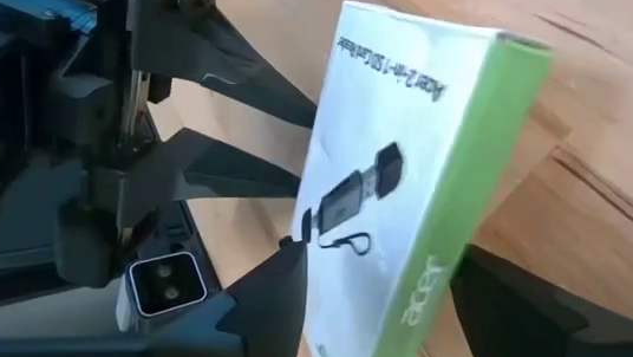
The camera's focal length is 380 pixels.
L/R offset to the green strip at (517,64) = Right by 2 cm
